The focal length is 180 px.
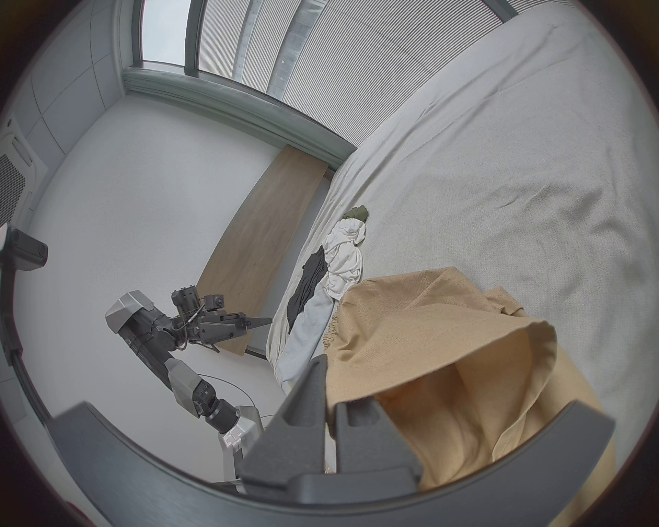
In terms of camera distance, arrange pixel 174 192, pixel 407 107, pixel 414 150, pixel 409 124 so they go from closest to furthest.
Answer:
pixel 414 150, pixel 409 124, pixel 407 107, pixel 174 192

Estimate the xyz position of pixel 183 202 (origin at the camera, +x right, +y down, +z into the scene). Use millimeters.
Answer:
(-947, -403, 923)

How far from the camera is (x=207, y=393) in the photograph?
13.21 inches

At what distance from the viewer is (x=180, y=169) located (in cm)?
93.4

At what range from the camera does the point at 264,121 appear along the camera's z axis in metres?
1.057

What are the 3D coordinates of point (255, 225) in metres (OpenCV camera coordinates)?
(-0.459, -0.241, 1.046)

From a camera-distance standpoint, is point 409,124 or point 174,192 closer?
point 409,124

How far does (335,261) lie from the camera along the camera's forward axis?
503 mm

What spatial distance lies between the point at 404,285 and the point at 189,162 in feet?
5.054

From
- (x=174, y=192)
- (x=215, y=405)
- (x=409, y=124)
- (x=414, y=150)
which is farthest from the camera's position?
(x=174, y=192)

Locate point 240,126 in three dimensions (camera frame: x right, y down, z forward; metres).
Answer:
(-0.731, -1.141, 1.143)

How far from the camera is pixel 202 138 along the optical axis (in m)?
1.035

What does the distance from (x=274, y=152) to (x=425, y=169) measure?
4.459ft

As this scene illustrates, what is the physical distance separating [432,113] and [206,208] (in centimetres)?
127.3

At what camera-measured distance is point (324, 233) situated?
33.30 inches

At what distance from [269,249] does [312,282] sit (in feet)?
1.865

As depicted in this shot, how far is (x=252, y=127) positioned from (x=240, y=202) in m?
0.667

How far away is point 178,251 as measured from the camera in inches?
34.31

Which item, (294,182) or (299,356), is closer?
(299,356)

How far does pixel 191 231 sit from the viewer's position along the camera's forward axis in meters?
0.923

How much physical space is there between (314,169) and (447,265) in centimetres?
134.7

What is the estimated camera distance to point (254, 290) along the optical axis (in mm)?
969
